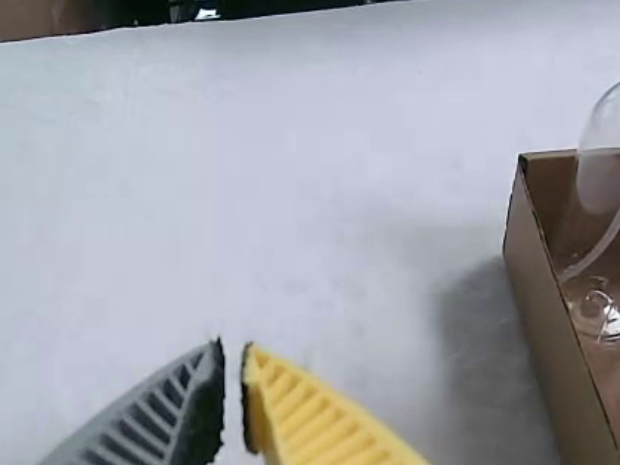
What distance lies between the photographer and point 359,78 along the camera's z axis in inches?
15.27

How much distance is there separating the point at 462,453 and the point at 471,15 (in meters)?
0.296

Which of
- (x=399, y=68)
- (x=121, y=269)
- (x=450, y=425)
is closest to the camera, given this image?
(x=450, y=425)

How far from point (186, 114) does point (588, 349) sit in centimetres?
24.0

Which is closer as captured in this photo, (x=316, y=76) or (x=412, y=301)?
(x=412, y=301)

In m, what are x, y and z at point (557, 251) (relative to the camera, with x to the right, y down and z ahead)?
(0.094, 0.007, 0.260)

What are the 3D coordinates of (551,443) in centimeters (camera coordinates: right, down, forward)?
(7.9, 7.0, 22.6)

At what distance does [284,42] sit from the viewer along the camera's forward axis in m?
0.425

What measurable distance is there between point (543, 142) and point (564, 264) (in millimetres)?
97

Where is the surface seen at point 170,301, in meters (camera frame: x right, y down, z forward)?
(-0.059, 0.030, 0.281)

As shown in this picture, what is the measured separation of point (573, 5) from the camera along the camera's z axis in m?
0.425

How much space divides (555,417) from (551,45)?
0.811 ft

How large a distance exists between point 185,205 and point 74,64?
0.564 feet

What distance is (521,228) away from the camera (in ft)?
0.828

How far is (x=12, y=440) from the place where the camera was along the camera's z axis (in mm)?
240

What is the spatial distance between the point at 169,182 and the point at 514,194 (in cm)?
16.9

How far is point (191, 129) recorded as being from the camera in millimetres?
367

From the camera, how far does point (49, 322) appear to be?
10.90 inches

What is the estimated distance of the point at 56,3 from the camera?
1130mm

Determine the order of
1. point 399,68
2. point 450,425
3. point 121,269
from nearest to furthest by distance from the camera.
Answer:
point 450,425 → point 121,269 → point 399,68

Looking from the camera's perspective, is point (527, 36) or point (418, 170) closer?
point (418, 170)

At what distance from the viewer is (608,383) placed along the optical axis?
0.241m

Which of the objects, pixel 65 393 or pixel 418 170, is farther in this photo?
pixel 418 170
